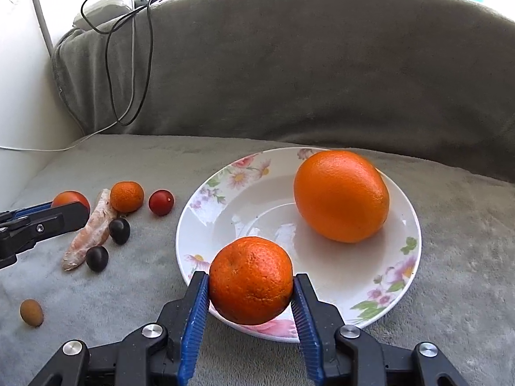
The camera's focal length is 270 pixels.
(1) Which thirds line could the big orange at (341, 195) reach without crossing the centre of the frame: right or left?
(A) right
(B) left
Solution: (A)
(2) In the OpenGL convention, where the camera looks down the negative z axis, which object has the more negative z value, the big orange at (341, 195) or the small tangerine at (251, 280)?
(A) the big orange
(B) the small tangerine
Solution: (A)
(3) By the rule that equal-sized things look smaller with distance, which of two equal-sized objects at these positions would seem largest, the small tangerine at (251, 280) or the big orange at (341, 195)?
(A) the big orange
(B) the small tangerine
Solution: (B)
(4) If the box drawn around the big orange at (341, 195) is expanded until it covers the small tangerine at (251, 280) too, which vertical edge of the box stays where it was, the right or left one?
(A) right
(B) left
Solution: (A)
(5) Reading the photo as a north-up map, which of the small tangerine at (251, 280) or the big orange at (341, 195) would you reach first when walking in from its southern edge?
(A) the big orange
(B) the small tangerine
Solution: (B)
